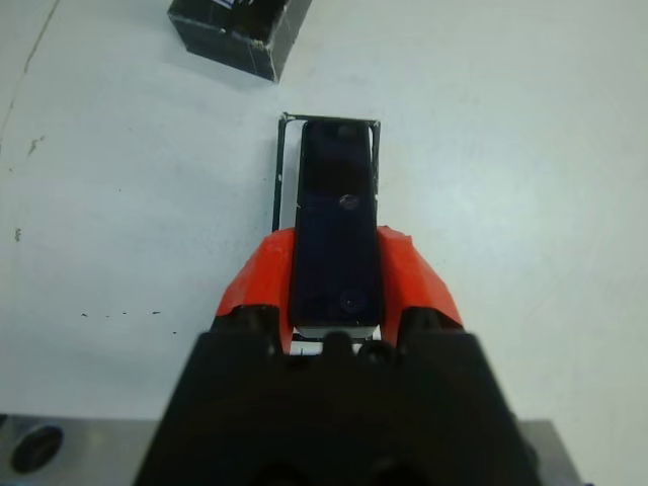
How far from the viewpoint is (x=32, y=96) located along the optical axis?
160 mm

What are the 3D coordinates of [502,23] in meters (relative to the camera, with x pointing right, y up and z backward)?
(0.099, 0.139, -0.173)

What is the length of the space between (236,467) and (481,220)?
164mm

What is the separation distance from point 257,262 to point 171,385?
0.104 meters

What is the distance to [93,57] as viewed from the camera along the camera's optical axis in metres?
0.162

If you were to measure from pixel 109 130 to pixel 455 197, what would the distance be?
0.622ft

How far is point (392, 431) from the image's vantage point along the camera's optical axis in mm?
46

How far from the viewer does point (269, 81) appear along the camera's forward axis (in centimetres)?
16.5

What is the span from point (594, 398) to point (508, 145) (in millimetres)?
147

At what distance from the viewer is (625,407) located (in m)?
0.163

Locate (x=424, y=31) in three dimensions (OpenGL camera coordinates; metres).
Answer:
(0.052, 0.131, -0.171)

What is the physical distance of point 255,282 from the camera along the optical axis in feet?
0.280

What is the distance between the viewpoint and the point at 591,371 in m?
0.163

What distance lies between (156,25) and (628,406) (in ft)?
1.106

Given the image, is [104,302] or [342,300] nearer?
[342,300]

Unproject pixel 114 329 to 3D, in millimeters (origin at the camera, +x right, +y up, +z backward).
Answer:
(-112, -35, -154)

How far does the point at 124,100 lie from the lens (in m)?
0.161

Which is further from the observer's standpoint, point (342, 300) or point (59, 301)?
point (59, 301)

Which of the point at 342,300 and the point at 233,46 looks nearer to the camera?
the point at 342,300

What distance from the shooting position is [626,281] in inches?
6.56

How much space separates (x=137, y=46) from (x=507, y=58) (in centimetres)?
20.9
